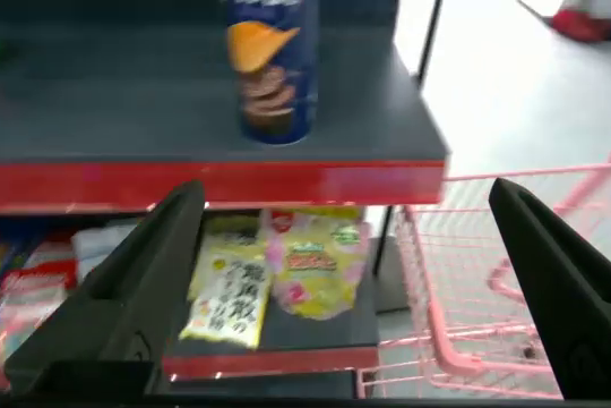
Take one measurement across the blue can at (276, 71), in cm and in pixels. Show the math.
Actual size ≈ 5.8 cm
Opposite edges: (237, 71), (315, 71)
Size in pixels = 315 - 237 = 78 px
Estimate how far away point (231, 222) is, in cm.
77.0
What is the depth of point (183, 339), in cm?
62.0
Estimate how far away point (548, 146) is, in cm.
193.2
